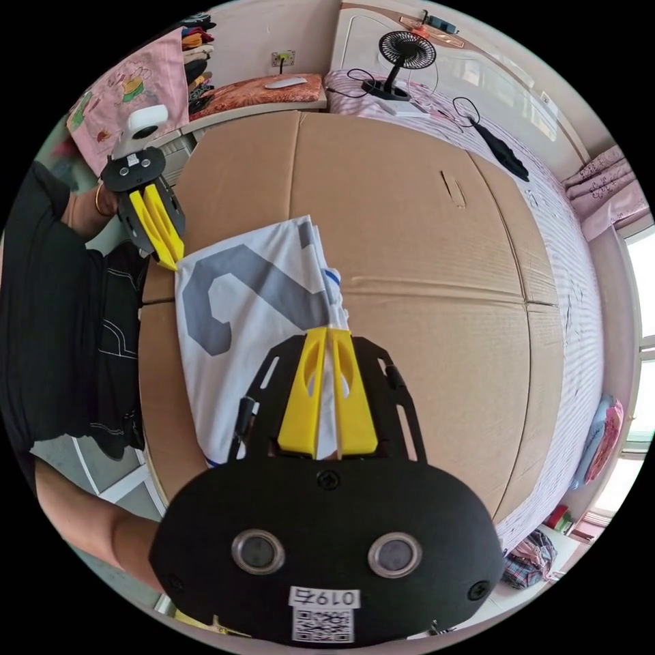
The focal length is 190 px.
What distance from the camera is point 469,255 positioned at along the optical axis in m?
0.315

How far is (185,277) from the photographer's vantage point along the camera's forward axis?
249mm

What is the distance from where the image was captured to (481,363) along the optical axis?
0.965 ft

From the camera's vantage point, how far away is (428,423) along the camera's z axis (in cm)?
27.3

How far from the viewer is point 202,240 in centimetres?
27.0

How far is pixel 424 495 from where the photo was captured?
0.038 metres

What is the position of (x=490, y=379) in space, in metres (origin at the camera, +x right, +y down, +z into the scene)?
(0.324, 0.093, 0.294)

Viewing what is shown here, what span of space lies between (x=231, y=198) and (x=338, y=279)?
26.5 centimetres

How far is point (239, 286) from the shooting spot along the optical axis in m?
0.246

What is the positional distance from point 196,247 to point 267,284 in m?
0.173

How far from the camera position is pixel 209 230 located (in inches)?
10.69

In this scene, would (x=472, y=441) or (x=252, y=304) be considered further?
(x=472, y=441)

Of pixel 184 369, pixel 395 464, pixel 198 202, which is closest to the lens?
pixel 395 464

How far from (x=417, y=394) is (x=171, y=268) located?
0.451 meters

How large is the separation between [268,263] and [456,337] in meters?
0.327

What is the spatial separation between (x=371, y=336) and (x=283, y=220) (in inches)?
9.31

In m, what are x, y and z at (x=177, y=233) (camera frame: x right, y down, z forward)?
(-0.242, -0.160, 0.225)

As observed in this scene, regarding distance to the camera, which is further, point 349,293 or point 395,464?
point 349,293

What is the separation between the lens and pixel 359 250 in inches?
11.39

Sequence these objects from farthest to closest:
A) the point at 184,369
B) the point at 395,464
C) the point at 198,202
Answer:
the point at 198,202
the point at 184,369
the point at 395,464

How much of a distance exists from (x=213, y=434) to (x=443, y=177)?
2.301ft

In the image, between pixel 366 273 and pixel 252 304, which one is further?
pixel 366 273

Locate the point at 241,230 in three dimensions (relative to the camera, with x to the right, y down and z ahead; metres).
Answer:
(-0.144, -0.170, 0.275)
